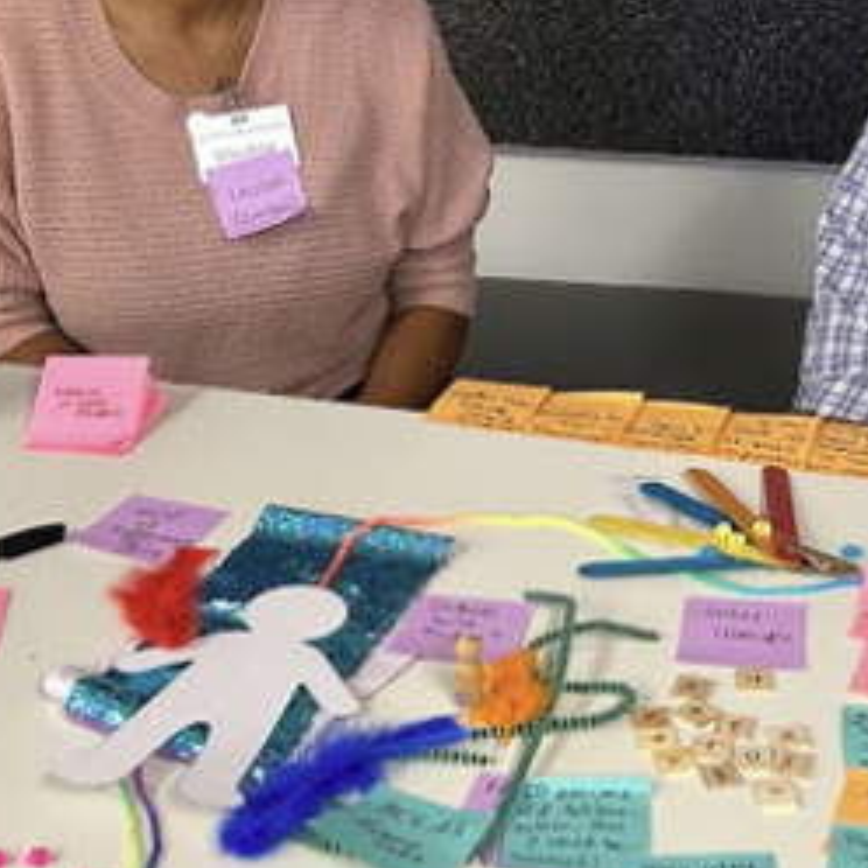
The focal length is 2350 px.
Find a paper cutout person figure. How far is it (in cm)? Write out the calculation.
Location: (225, 694)
Edge pixels: (75, 785), (344, 614)
Apparent size = √((344 − 75)² + (785 − 614)²) = 319 px
Actual size ≈ 15.0 cm
Depth = focal length × actual size ÷ apparent size = 2350 × 15.0 ÷ 319 = 110.5 cm
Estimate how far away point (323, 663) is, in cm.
112.4
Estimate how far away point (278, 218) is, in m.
1.720
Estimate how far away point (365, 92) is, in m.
1.756
